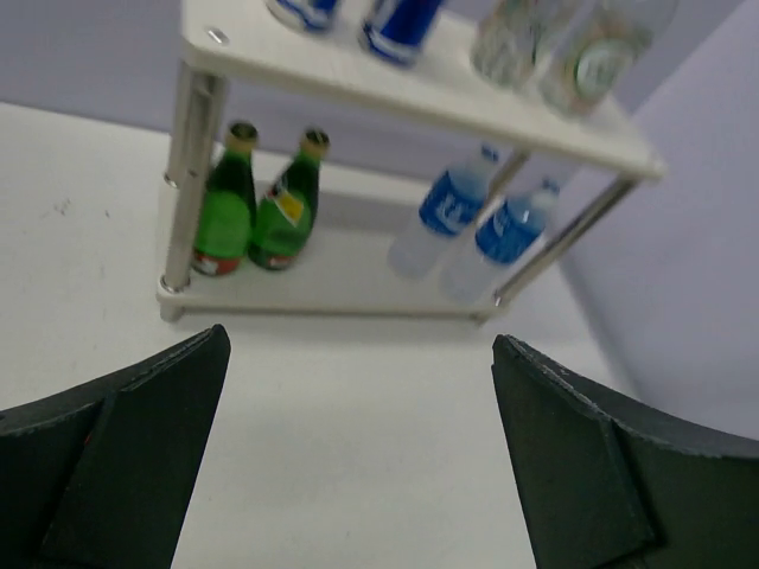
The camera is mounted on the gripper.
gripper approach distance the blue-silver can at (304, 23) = 11.3 in
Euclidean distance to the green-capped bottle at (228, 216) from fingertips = 14.1 in
